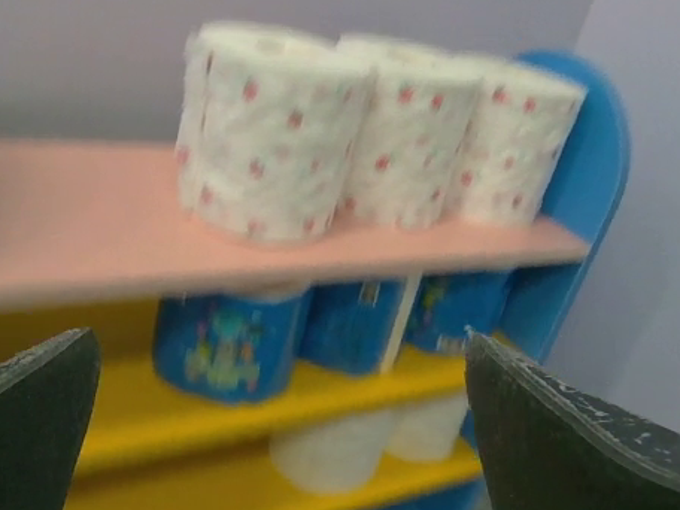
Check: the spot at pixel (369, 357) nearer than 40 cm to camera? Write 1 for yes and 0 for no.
0

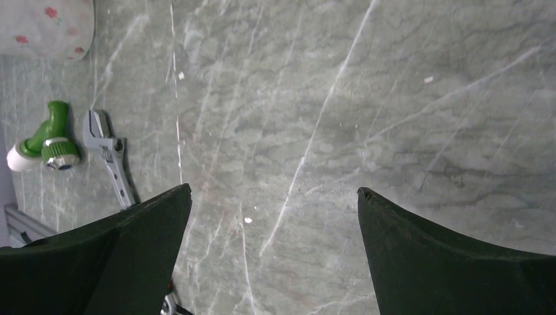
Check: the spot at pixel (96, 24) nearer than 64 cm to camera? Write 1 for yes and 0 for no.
1

